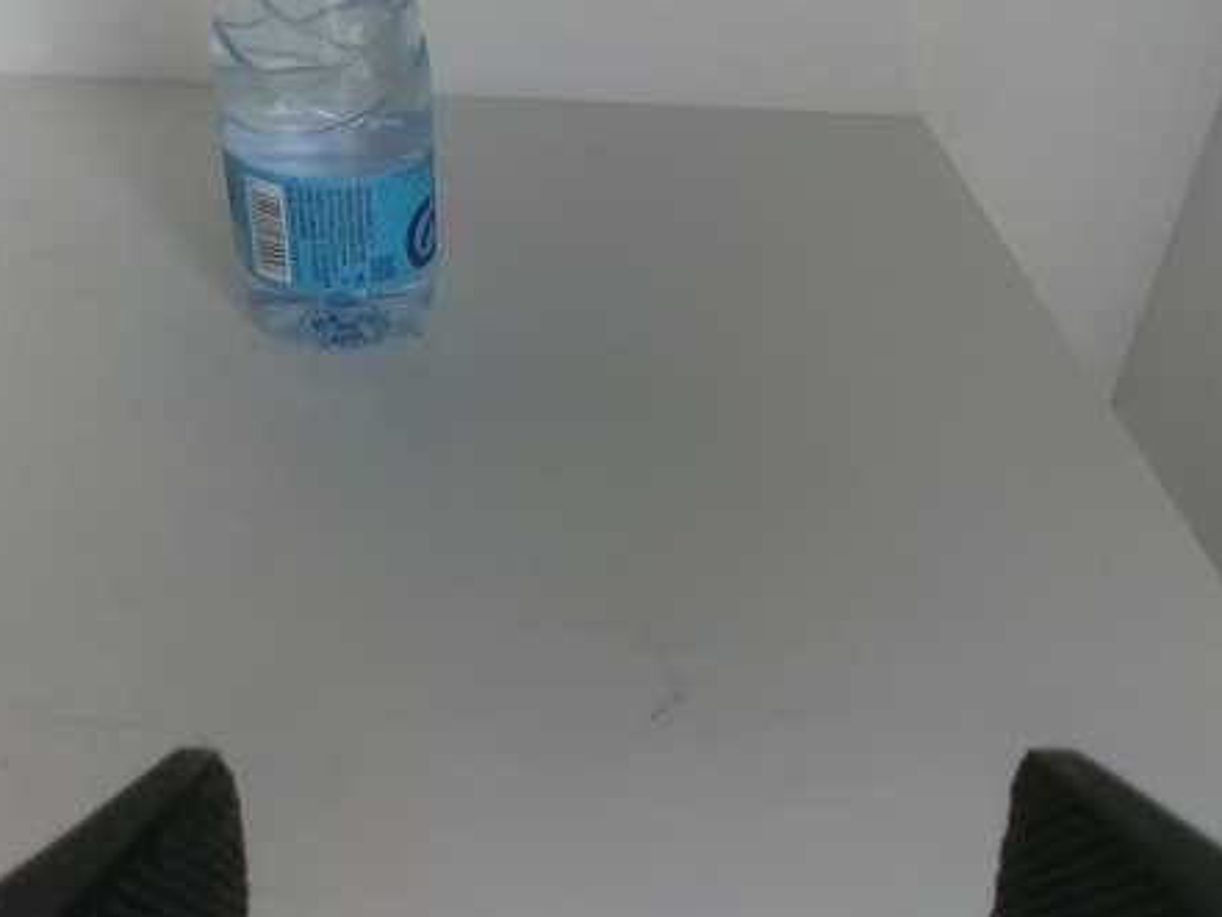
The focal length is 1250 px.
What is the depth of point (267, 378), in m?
0.408
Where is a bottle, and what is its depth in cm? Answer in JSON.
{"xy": [320, 59], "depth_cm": 36.6}
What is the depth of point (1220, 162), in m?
0.620
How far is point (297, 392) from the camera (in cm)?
40.3
